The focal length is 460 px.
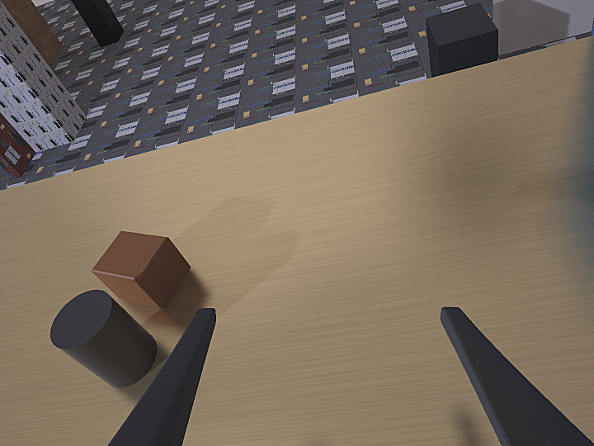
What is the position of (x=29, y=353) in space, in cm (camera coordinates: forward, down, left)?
(26.3, 7.4, 15.1)

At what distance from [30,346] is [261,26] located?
8.476 ft

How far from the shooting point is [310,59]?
2.15m

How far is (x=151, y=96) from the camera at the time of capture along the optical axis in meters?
2.39

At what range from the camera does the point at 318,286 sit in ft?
0.77

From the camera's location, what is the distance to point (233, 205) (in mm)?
296

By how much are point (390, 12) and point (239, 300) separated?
2.29 metres

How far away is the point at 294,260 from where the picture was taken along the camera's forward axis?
0.821 feet

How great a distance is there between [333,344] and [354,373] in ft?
0.06

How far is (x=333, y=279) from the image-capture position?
0.23 meters

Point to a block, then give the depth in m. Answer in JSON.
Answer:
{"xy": [142, 268], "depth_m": 0.239}

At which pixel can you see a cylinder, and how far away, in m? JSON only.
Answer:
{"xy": [104, 339], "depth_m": 0.205}

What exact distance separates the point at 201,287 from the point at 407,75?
175.5 centimetres

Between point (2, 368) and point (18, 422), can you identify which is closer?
point (18, 422)

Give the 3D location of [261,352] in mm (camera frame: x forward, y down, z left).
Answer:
(219, 61, 17)

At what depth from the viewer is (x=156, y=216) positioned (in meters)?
0.31

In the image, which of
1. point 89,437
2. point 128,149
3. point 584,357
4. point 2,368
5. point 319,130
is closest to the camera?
point 584,357

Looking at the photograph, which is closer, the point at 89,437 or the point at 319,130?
the point at 89,437

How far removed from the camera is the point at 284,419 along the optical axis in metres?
0.19
